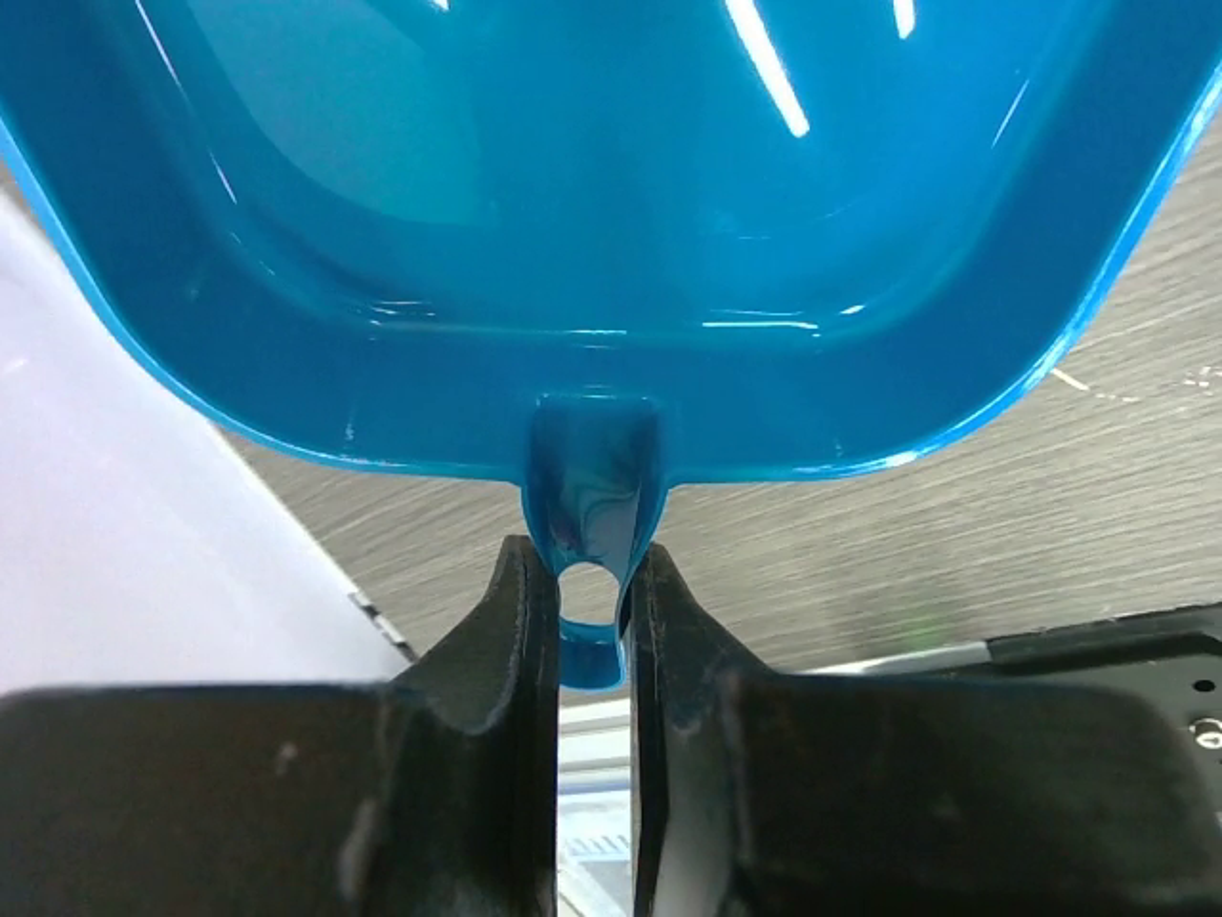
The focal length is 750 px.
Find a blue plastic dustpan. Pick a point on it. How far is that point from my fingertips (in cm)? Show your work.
Where the fingertips would meet: at (595, 554), depth ≈ 14.9 cm
Blue plastic dustpan: at (600, 256), depth ≈ 11.0 cm
Ahead = object depth − fingertip depth = 11.0 − 14.9 = -3.9 cm
Right of the fingertips ≈ 0.2 cm
Down from the fingertips ≈ -4.8 cm
Straight-line distance = √(ahead² + right² + down²) = √((-3.9)² + 0.2² + (-4.8)²) = 6.2 cm
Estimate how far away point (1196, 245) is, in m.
0.184
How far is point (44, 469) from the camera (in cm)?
34.0
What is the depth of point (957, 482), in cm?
24.2
